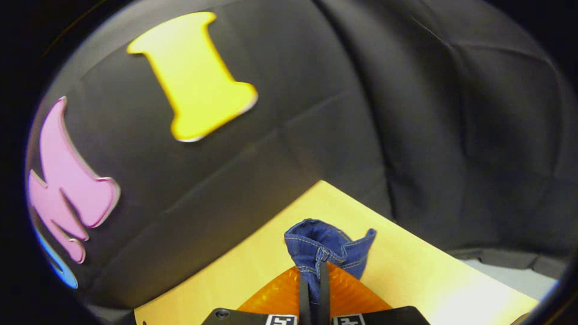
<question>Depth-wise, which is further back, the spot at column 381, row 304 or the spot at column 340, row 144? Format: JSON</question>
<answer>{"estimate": "spot at column 340, row 144"}</answer>
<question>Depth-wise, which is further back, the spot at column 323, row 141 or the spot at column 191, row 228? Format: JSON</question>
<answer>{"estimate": "spot at column 323, row 141"}</answer>
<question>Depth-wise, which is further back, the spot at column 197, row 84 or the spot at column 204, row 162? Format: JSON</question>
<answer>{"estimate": "spot at column 204, row 162"}</answer>
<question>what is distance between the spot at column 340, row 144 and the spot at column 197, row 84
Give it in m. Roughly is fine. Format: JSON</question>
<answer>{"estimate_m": 0.41}</answer>
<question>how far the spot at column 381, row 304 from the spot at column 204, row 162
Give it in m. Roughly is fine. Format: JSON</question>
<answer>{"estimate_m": 0.39}</answer>
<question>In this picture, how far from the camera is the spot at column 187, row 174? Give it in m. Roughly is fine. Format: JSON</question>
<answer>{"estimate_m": 0.35}</answer>
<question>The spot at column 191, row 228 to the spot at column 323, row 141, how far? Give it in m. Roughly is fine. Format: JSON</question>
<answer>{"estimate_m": 0.41}</answer>
